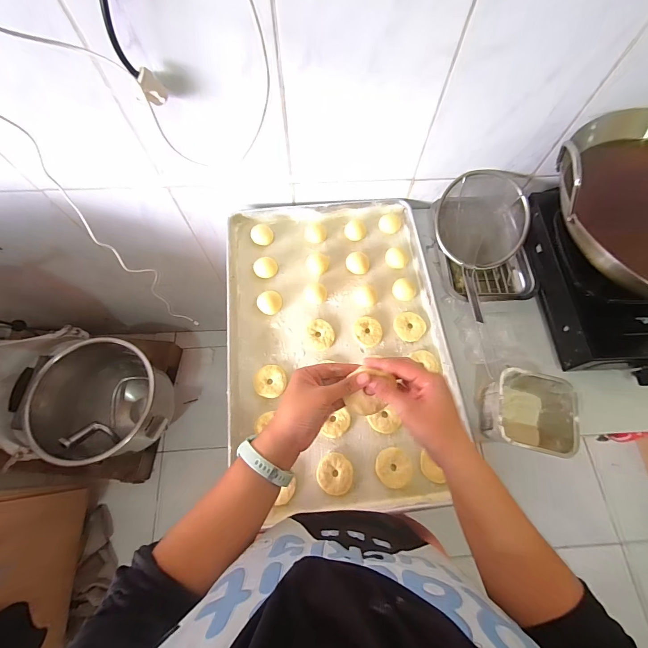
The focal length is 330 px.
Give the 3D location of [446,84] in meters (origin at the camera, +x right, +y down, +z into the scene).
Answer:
(0.188, -0.370, 0.502)

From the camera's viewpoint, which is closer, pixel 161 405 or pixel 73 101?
pixel 73 101

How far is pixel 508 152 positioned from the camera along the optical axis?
0.63 metres

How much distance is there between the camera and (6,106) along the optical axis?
500 millimetres

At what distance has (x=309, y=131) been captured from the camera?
1.881 feet

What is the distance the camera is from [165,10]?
40.1 cm

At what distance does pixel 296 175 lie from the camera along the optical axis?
64.8cm

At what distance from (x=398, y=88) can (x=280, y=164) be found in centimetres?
23.8

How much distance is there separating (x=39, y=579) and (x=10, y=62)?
1.11m

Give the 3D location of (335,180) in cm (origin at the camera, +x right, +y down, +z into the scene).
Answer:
(2.5, -30.2, 68.5)

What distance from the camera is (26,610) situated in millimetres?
782

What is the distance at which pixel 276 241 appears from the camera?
695mm

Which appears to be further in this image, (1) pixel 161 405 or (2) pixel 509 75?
(1) pixel 161 405

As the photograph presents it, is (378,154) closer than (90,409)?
Yes

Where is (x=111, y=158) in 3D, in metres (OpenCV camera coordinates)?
(-0.386, -0.300, 0.590)

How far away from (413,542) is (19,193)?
3.503 ft

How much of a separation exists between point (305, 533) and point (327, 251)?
52.2 cm

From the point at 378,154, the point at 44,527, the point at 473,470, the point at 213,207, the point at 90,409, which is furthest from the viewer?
the point at 90,409

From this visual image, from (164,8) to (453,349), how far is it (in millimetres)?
676

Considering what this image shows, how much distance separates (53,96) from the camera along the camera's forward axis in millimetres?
496

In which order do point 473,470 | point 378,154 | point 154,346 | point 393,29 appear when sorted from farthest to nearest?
point 154,346, point 378,154, point 393,29, point 473,470

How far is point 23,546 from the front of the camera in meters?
0.77

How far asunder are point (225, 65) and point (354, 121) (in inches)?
8.79
